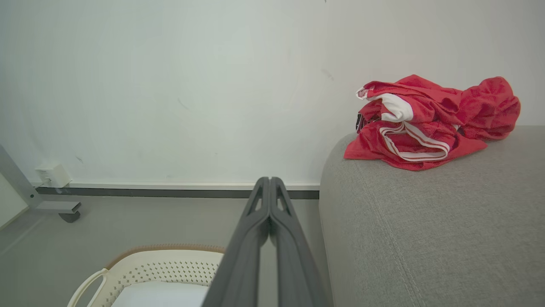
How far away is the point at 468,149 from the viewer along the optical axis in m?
0.29

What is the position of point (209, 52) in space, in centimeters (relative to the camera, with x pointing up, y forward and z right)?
(30.7, 53.5, -15.4)

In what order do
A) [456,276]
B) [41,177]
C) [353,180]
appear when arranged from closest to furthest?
[456,276] → [353,180] → [41,177]

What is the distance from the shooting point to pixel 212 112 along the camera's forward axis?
0.63 meters

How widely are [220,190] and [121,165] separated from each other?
38.2 cm

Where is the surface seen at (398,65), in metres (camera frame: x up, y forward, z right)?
(0.265, 0.508, 0.331)

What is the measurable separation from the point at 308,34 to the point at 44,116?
2.973 ft

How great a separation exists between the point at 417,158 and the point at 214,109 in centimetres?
52.6

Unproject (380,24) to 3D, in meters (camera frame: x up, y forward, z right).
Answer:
(0.340, 0.465, 0.263)

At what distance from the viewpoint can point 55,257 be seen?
0.62m

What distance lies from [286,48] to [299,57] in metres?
0.04

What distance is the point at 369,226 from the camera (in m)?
0.28

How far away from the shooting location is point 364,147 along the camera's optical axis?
368mm

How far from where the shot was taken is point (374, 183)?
321mm

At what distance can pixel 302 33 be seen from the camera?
49.1 cm

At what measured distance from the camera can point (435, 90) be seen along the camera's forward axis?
1.060 feet

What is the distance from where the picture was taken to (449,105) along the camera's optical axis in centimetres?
28.3

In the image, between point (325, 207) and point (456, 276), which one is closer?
point (456, 276)

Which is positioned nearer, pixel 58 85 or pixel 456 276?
pixel 456 276

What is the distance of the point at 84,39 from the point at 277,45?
52.8cm

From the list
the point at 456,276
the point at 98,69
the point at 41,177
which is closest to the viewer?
the point at 456,276

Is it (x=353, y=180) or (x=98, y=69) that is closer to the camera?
(x=353, y=180)

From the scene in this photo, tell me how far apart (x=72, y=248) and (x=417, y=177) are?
965mm
